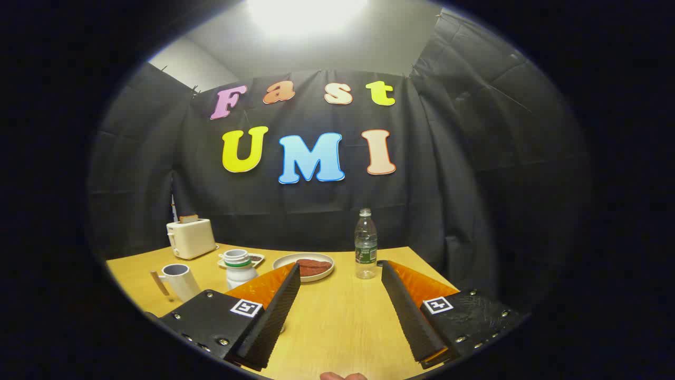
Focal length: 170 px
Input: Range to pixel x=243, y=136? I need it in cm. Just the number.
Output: 87.2
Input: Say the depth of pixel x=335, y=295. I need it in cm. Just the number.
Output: 35.8
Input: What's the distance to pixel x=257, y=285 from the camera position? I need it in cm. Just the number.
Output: 9.4
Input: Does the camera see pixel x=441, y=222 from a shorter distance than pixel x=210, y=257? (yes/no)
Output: no
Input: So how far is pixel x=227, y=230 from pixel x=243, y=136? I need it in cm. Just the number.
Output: 64.7
